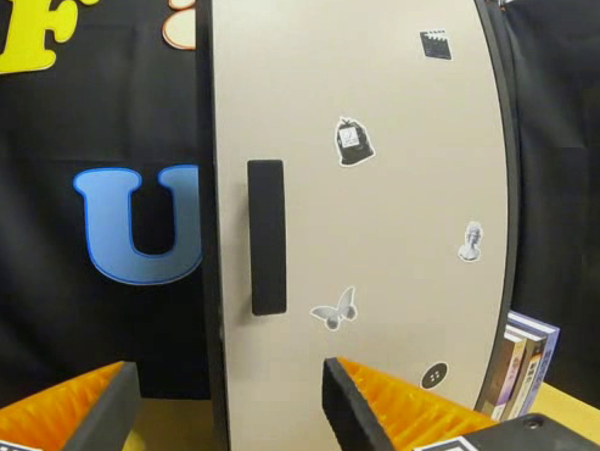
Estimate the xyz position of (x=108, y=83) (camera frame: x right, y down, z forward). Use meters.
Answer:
(-0.437, -0.370, 0.766)

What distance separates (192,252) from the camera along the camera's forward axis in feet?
2.78

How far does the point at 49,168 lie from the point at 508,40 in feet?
4.74

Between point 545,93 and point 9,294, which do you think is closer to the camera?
point 9,294

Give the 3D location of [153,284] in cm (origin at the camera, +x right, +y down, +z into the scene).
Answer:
(-32.5, 16.0, 83.2)

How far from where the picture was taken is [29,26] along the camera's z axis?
0.68m

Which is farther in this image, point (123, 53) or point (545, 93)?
point (545, 93)

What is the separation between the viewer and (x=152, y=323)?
32.99 inches

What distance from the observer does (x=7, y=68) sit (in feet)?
2.22

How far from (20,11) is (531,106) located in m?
1.55

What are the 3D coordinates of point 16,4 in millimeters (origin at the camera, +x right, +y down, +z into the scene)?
(-720, -647, 654)

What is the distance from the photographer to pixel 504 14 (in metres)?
1.06

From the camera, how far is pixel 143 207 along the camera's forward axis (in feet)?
2.64

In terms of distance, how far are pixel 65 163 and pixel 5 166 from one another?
159 mm

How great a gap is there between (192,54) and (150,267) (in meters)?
0.58

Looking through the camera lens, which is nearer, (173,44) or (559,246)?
(173,44)

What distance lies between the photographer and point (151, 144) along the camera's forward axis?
805 millimetres

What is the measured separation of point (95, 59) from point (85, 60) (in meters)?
0.03

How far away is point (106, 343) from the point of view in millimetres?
812

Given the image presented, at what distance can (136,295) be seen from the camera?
0.82 m

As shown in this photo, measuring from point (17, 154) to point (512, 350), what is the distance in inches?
43.34
